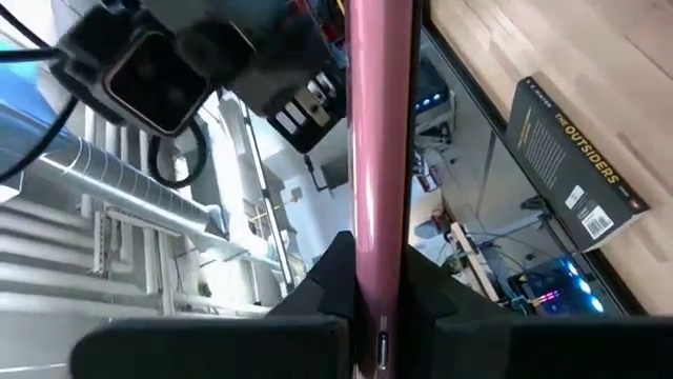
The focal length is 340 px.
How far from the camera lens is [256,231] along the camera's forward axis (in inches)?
169.45

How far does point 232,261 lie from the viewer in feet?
13.282

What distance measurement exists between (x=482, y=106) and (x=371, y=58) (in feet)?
2.036

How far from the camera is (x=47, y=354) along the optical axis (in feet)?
7.421

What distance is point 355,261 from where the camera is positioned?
0.269ft

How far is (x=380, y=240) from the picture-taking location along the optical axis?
0.230 feet

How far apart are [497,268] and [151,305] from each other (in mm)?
3040

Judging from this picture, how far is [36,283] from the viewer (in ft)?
7.870

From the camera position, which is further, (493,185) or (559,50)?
(493,185)

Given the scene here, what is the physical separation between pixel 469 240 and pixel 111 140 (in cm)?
346.8

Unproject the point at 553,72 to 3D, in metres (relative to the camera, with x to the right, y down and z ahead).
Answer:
(0.251, -0.140, 0.394)

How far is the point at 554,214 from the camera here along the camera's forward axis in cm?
51.1

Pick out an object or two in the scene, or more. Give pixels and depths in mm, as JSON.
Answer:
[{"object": "black book", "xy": [573, 158], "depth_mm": 405}]

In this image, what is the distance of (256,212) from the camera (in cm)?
443.0

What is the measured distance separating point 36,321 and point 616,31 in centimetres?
320.0

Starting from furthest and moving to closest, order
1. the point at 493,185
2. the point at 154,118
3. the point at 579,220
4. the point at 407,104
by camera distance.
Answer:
the point at 493,185 > the point at 579,220 > the point at 154,118 > the point at 407,104

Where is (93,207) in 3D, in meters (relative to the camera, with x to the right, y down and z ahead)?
(-2.231, 0.141, 3.062)

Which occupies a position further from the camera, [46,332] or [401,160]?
[46,332]
